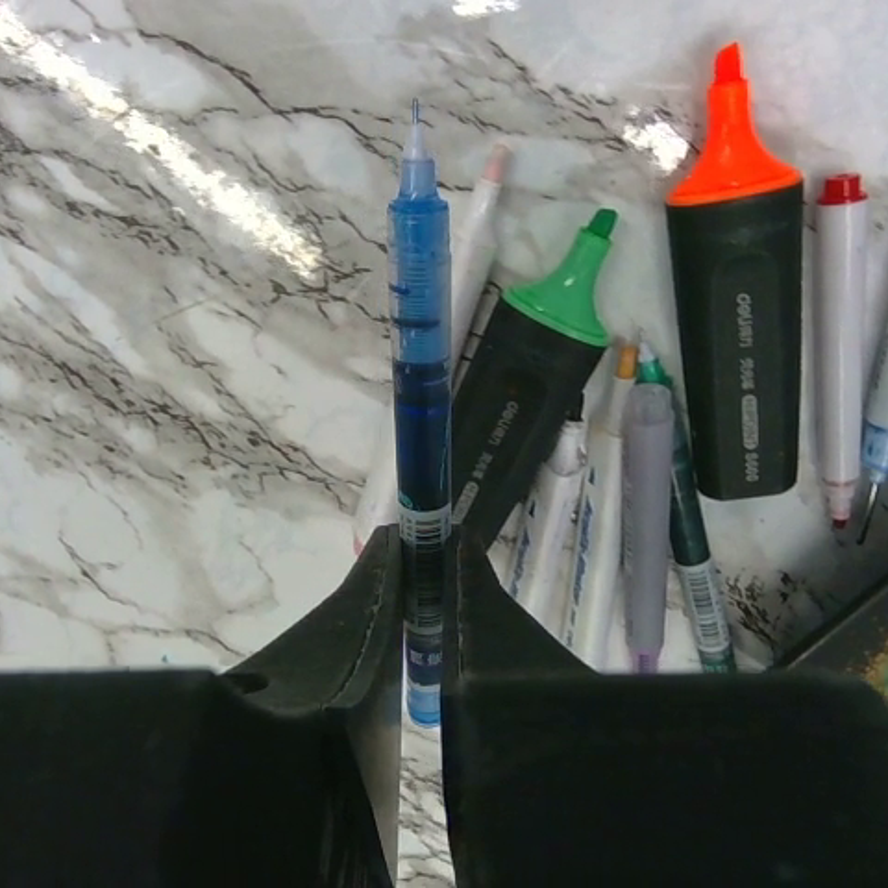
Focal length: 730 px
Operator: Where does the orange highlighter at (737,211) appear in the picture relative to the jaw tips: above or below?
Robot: above
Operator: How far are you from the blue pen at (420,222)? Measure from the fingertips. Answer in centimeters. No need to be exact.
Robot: about 7 centimetres
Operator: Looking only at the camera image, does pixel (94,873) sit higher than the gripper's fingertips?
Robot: no
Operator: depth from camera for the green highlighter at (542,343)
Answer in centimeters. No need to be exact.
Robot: about 16 centimetres
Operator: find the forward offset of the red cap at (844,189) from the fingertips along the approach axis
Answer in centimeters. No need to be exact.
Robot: about 5 centimetres
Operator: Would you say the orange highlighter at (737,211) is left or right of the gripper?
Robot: right
